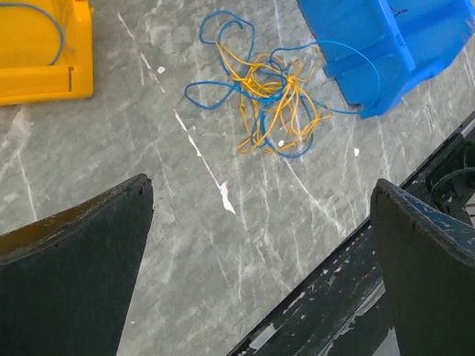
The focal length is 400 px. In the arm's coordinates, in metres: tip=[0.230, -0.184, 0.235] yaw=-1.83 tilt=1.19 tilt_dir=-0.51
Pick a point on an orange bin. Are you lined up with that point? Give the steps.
Orange bin: pixel (17, 31)
Spot straight below the gripper: (131, 207)
Offset right in the picture ≈ -0.101 m
Offset up in the picture ≈ 0.130 m
Picture right, in the arm's axes = (cos(yaw), sin(yaw)) = (cos(-1.83), sin(-1.83)) = (-0.256, -0.967)
Picture up, in the arm's axes = (-sin(yaw), cos(yaw)) = (0.967, -0.256)
Move = offset right × picture right + offset up × picture up = -0.101 × (-0.256, -0.967) + 0.130 × (0.967, -0.256) = (0.152, 0.064) m
Goal = tip + move = (0.230, -0.184) + (0.152, 0.064) = (0.382, -0.120) m
Distance to move = √(0.152² + 0.064²) = 0.165 m
Lined up (within 0.02 m)? 0.165 ≥ 0.02, so no
